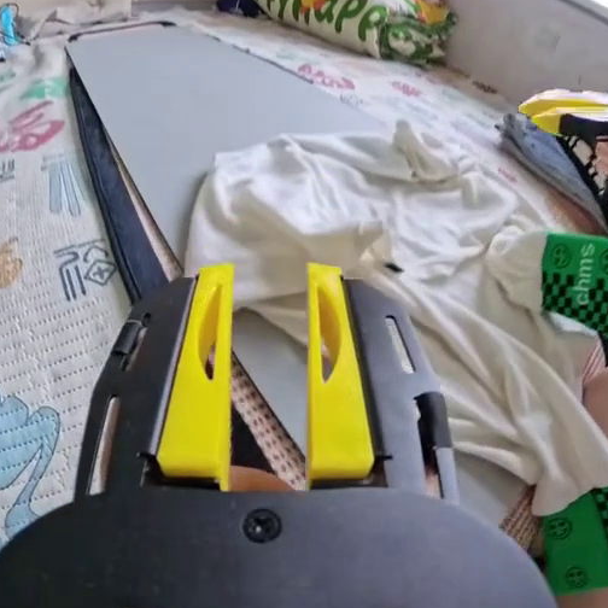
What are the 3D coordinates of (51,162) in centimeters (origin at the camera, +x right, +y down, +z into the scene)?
(-55.2, -29.7, 57.0)

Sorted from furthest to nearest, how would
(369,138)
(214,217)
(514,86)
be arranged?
(514,86)
(369,138)
(214,217)

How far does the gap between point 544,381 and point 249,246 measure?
45.5 centimetres

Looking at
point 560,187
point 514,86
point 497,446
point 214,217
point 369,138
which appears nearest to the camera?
point 497,446

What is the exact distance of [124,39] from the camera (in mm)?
1249

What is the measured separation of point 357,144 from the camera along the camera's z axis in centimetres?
70.3

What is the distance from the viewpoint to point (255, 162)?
608mm

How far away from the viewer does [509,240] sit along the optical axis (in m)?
0.560

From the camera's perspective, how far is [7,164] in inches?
21.27

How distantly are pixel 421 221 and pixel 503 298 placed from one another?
20.2 centimetres

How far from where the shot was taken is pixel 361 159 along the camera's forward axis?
674 mm

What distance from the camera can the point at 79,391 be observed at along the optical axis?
1.101 feet

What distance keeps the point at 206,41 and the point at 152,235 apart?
1477 millimetres

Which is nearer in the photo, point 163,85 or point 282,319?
point 282,319

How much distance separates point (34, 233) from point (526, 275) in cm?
83.5

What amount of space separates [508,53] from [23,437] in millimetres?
3023

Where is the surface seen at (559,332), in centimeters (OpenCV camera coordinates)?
(42.3, 5.8, 48.1)

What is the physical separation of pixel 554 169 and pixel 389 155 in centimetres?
76.6

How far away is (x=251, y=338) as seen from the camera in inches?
16.25

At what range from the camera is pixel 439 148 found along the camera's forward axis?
2.194ft

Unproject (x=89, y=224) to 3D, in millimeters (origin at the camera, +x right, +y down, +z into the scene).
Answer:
(-358, -125, 489)

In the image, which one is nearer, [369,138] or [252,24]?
[369,138]

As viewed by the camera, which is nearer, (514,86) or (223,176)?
(223,176)
